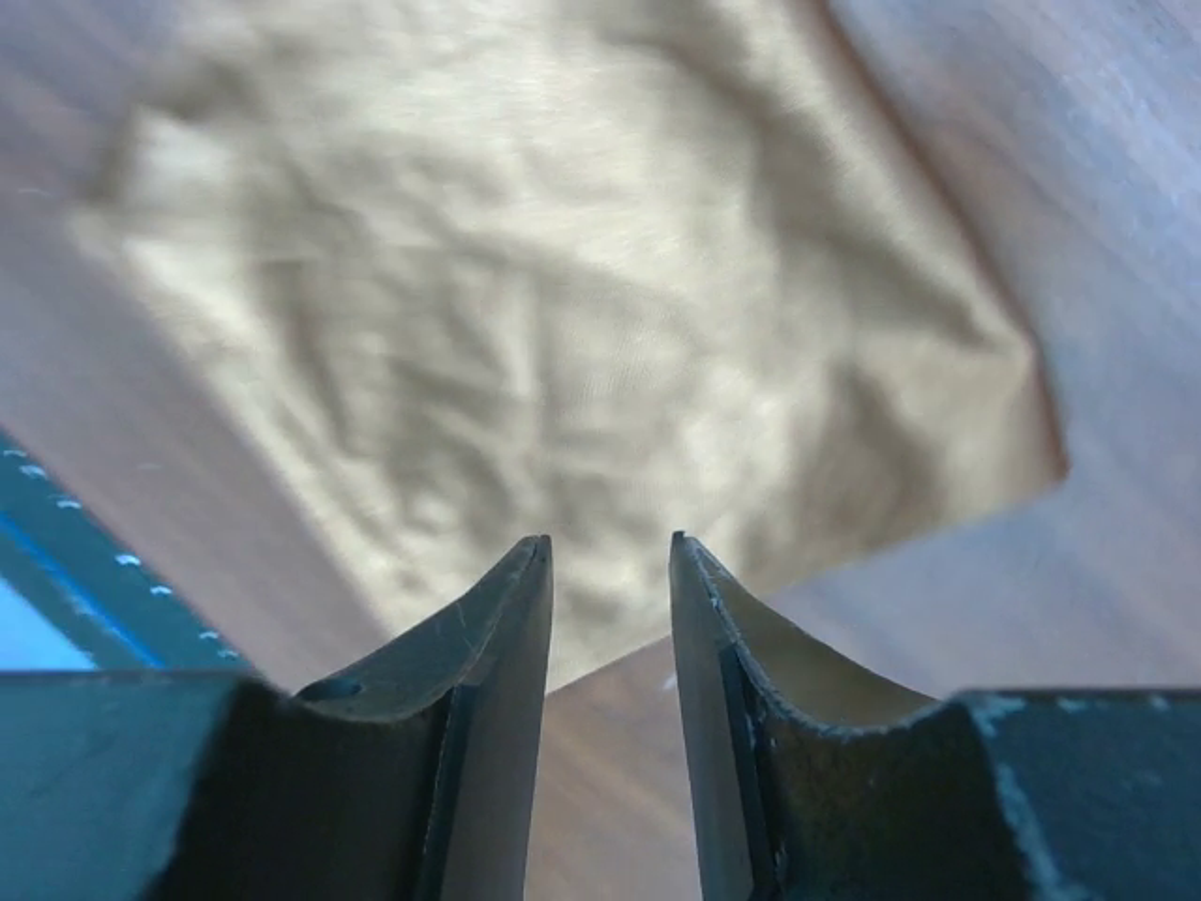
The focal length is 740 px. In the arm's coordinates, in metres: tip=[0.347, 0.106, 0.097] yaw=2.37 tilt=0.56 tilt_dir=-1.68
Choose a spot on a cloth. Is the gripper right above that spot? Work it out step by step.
Cloth: at (597, 273)
Going straight down, the gripper lands at: (710, 411)
Gap right in the image: about -0.036 m
Gap up in the image: about 0.038 m
Image right, in the arm's axes = (cos(yaw), sin(yaw)) = (cos(2.37), sin(2.37)) = (-0.717, 0.697)
Image up, in the arm's axes = (-sin(yaw), cos(yaw)) = (-0.697, -0.717)
Move = gap right * image right + gap up * image up = -0.036 * (-0.717, 0.697) + 0.038 * (-0.697, -0.717) = (-0.001, -0.052) m
Target = tip + move = (0.347, 0.106) + (-0.001, -0.052) = (0.346, 0.054) m
Distance to move = sqrt((-0.001)^2 + (-0.052)^2) = 0.052 m
Lined up (within 0.02 m)? 0.052 >= 0.02, so no
